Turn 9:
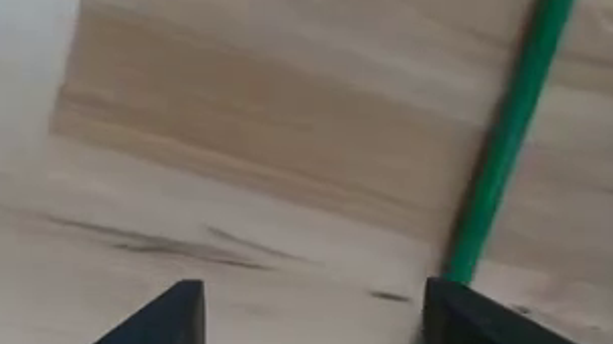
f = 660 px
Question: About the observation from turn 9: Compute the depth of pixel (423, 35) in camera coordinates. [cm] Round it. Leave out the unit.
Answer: 17

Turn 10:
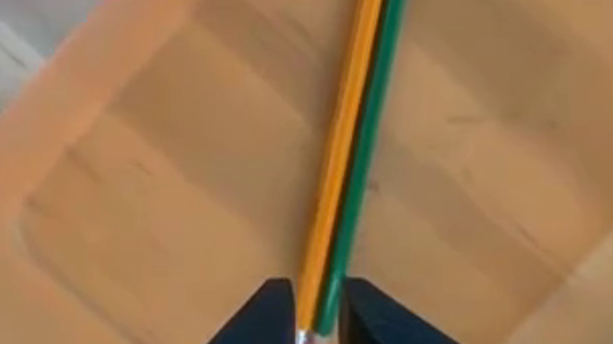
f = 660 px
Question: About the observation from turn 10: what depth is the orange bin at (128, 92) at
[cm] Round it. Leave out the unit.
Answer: 23

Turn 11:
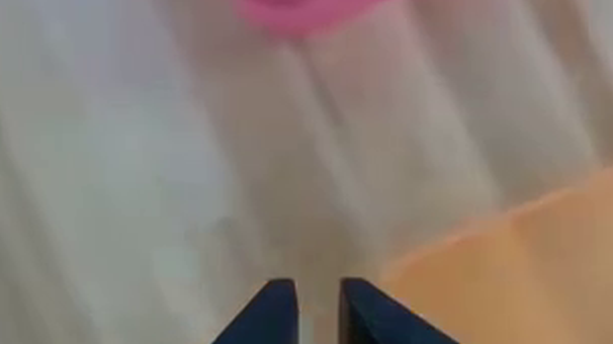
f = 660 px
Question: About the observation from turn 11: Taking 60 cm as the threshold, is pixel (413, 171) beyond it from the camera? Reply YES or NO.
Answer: NO

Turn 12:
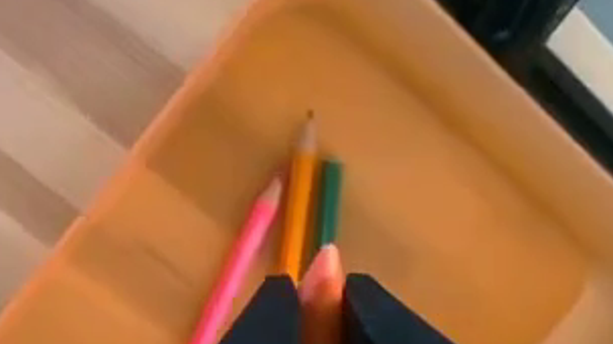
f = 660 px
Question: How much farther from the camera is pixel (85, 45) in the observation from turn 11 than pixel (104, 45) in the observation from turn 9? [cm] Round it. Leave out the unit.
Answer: 12

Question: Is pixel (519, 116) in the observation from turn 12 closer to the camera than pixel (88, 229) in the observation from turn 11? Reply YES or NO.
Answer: YES

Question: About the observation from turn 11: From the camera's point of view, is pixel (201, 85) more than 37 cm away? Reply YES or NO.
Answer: NO

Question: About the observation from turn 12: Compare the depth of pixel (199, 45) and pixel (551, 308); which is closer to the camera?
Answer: pixel (199, 45)

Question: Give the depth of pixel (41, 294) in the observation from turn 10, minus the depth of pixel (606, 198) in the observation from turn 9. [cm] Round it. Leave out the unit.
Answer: 4

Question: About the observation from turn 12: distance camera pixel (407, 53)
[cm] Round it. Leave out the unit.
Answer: 23

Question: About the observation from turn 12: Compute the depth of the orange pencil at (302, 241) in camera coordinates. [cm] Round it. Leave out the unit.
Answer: 23

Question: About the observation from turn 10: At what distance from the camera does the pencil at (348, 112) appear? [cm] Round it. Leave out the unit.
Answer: 23

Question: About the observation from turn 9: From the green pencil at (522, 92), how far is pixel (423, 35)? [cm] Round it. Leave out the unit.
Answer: 3

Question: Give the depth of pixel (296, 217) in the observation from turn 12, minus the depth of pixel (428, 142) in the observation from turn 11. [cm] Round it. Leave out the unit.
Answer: -4

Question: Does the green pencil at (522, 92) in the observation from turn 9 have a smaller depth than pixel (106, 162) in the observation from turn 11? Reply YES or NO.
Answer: YES

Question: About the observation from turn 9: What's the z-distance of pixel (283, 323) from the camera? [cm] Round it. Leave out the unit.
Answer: 17

